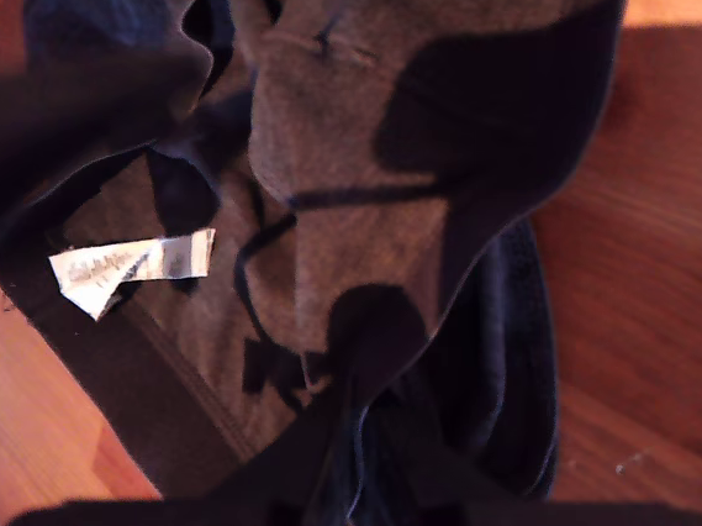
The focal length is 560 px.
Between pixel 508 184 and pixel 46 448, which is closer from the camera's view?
pixel 508 184

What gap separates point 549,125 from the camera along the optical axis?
12.4 centimetres

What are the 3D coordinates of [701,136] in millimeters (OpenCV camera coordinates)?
(70, -25, 114)

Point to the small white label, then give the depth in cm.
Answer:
[131, 267], 20.3 cm

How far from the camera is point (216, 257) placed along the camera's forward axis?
18.8 centimetres

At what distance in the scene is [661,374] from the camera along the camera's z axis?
119mm

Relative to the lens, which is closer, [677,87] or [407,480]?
[407,480]

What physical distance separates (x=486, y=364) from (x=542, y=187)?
0.043 m

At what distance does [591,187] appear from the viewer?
0.126 meters

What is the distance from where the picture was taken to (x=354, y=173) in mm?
142

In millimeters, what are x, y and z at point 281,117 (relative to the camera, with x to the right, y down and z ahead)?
(-18, -39, 150)

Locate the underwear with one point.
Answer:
(352, 133)

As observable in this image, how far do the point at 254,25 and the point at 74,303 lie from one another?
0.129 meters

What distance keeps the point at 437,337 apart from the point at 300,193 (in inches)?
2.04

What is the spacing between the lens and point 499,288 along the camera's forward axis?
0.131 m

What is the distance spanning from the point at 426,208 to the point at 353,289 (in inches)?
1.07

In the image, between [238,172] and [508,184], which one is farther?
[238,172]

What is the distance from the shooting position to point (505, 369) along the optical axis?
0.437 ft

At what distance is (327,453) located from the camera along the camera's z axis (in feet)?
0.300
